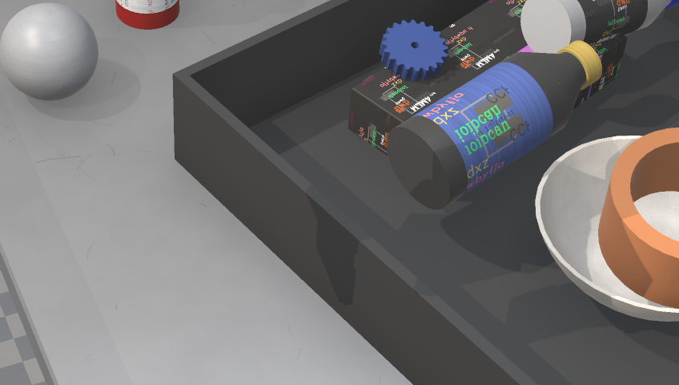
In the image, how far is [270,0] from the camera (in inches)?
43.88

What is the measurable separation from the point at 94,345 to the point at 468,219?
0.258 m

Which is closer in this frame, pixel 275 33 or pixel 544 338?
pixel 544 338

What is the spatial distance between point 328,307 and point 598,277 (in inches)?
6.73

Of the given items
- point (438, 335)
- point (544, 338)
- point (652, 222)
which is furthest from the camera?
point (652, 222)

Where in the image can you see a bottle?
(489, 123)

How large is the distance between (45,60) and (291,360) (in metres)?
0.271

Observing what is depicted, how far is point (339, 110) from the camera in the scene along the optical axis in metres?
1.026

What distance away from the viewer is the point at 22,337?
1.991m

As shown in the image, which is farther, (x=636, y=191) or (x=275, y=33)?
(x=275, y=33)

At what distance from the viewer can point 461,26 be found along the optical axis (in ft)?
3.414

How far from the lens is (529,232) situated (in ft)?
3.125

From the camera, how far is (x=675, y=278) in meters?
0.833

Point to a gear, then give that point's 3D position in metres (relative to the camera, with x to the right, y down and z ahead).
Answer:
(413, 50), at (0.050, -0.096, 0.994)

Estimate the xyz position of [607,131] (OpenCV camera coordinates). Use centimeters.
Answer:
(18.8, -4.2, 102.7)

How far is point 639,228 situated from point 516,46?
0.238 metres

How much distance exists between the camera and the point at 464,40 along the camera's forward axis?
102.9 cm

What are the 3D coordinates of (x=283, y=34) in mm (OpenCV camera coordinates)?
(-37, -105, 972)

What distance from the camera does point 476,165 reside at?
88.7 centimetres
